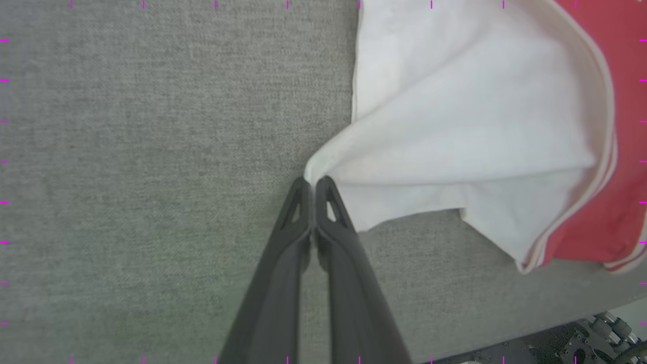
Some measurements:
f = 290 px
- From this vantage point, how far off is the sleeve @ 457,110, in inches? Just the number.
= 4.6
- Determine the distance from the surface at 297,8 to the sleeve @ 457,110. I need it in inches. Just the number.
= 2.9
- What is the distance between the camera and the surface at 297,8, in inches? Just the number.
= 3.9
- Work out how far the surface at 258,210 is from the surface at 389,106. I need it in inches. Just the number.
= 2.4
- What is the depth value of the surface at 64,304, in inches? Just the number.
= 3.4
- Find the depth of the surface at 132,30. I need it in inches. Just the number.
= 3.3
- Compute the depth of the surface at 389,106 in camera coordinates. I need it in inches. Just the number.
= 4.3
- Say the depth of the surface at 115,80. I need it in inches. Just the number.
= 3.3
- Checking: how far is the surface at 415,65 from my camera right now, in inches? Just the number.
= 4.5
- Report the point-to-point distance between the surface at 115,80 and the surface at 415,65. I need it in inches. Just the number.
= 4.2
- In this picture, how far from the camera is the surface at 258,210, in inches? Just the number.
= 4.0
